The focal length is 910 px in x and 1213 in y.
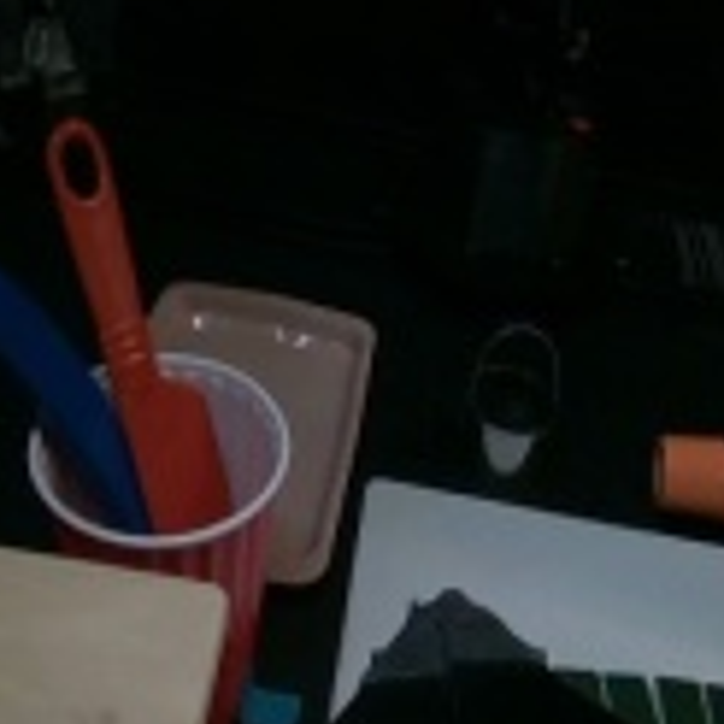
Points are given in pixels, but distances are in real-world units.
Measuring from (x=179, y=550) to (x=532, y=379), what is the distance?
0.328m

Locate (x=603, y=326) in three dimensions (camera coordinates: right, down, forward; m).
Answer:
(0.193, -0.021, 0.721)

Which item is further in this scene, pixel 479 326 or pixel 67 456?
pixel 479 326

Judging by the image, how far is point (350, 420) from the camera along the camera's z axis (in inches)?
23.69

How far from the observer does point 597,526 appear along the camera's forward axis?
1.816 ft

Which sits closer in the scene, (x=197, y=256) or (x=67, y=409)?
(x=67, y=409)

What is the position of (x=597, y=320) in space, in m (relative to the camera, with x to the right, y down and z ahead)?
(0.190, -0.024, 0.728)

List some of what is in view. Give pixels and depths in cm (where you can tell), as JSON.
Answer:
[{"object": "red cup", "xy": [232, 573]}, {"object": "blue knife", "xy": [14, 356], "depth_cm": 36.2}, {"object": "red knife", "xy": [103, 285], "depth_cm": 40.8}]

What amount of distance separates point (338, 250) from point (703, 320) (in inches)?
12.06

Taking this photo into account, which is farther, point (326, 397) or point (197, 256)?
point (197, 256)

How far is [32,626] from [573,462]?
1.281 ft

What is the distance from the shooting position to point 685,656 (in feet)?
1.589

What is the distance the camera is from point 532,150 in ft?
2.457

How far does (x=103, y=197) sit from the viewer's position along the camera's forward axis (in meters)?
0.409

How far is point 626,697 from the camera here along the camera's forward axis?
15.83 inches

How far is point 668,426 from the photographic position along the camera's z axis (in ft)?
2.091

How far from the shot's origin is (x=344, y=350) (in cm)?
66.8

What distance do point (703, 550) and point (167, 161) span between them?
1.762 ft
